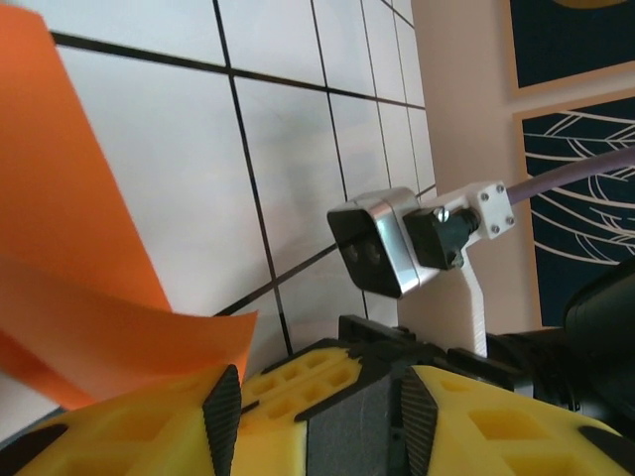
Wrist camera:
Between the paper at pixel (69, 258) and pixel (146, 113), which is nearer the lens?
paper at pixel (69, 258)
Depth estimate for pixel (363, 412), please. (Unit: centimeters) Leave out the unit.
13
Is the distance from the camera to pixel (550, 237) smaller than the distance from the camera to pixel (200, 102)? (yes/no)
no
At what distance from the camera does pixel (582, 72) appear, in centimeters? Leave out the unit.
48
